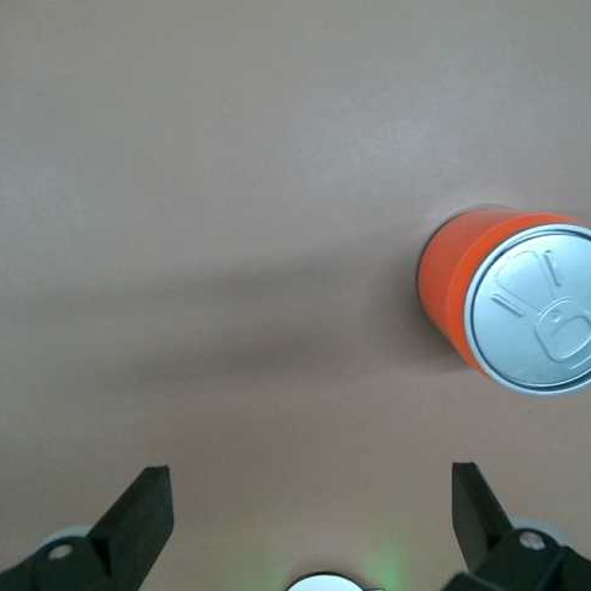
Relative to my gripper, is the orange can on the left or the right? right
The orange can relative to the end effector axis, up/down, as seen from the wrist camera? 1.2 inches up
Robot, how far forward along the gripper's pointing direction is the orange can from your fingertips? 10.8 inches
